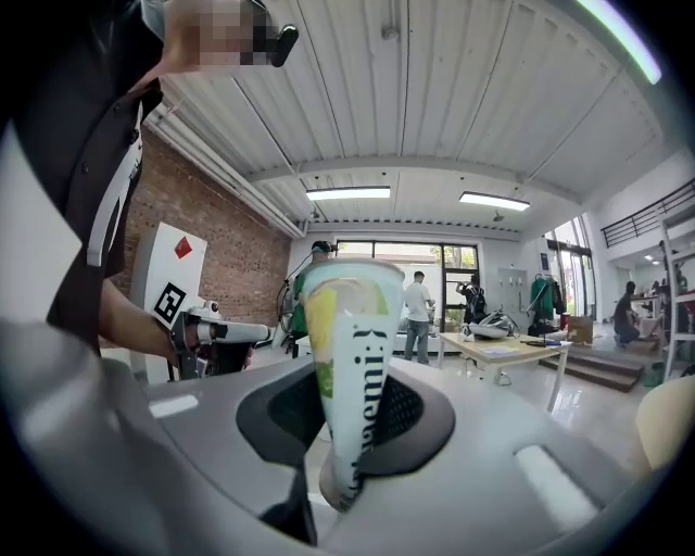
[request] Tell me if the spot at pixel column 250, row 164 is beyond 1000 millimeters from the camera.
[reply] yes
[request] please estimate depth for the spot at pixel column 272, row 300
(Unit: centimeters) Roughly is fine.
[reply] Close to 327 centimeters.
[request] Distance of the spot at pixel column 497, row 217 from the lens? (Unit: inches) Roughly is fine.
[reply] About 81 inches.
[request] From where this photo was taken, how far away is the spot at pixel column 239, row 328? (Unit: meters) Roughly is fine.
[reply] About 0.20 meters from the camera.
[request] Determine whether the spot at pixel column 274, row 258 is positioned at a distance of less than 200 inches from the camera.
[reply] yes
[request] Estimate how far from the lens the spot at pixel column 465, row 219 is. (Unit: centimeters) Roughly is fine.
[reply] Roughly 299 centimeters from the viewpoint.
